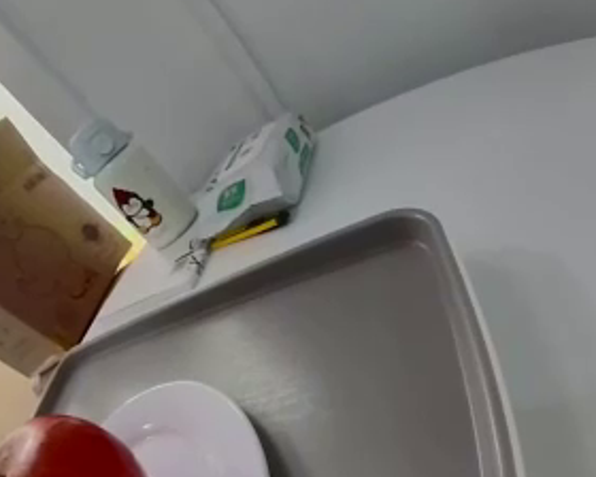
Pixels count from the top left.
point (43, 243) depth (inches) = 21.1
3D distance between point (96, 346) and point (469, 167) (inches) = 14.4
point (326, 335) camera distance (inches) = 6.2
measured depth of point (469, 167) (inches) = 9.4
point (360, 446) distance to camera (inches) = 4.2
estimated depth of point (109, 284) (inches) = 25.2
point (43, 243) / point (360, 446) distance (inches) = 27.0
